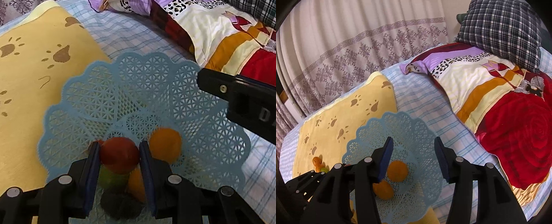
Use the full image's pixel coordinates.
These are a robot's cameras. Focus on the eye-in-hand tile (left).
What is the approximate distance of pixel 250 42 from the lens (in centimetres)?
28.7

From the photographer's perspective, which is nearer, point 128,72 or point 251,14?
point 128,72

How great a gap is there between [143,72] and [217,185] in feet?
0.53

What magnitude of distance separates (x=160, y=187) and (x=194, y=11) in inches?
13.36

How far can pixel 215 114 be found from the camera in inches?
7.73

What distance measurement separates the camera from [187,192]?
7.1 cm

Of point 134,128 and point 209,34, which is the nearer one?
point 134,128

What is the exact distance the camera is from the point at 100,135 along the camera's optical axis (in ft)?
0.68

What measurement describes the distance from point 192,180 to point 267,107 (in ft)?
0.47

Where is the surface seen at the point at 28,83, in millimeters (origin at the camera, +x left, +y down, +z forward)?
(176, -44, 240)

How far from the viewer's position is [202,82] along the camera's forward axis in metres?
0.13

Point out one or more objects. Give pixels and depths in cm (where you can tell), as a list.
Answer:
- green fruit [111,177]
- blue lattice tray [93,96]: 20.8 cm
- orange fruit [136,183]: 15.7 cm
- red fruit [120,154]: 11.4 cm

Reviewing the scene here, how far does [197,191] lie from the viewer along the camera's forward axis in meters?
0.07

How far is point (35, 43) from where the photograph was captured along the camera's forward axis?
297 mm

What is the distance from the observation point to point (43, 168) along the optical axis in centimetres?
17.4

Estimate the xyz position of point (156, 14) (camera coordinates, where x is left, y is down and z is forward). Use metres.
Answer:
(-0.043, -0.197, 0.316)

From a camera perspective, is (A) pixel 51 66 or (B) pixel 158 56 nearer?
(B) pixel 158 56

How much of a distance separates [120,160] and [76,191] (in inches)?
1.73
